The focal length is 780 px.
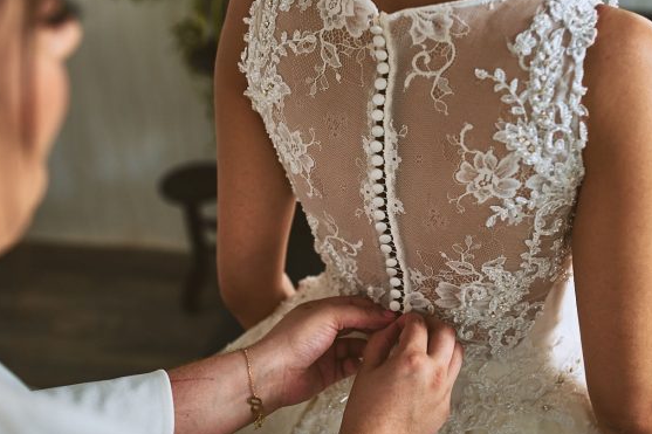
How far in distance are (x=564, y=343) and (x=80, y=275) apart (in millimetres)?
2512

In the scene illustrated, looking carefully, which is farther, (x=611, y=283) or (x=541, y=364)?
(x=541, y=364)

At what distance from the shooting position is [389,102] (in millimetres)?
854

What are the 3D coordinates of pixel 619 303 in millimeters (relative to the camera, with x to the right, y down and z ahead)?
(321, 95, 843)

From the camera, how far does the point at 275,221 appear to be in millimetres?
1155

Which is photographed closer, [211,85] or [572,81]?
[572,81]

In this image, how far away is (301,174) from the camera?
3.26ft

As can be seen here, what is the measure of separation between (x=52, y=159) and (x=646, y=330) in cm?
285

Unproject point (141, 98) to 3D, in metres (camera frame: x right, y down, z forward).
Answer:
(-0.71, -0.46, 3.07)

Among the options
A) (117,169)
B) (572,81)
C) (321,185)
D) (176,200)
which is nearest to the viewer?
(572,81)

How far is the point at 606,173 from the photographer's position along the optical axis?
794mm

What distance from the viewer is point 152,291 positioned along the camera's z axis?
3093 millimetres

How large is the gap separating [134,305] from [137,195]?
0.51m

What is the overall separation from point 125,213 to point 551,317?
100 inches

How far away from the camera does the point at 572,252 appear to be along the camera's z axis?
2.86 ft

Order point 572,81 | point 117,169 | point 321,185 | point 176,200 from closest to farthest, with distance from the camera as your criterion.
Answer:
point 572,81, point 321,185, point 176,200, point 117,169

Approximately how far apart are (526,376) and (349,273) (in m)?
0.28

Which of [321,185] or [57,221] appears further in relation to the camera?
[57,221]

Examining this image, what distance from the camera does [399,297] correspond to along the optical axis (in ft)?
3.34

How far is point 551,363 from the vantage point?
3.54 feet

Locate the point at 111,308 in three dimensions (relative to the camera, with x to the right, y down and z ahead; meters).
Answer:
(-0.80, 0.34, 3.00)

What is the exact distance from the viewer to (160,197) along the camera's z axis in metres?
3.27

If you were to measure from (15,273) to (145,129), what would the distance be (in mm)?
797
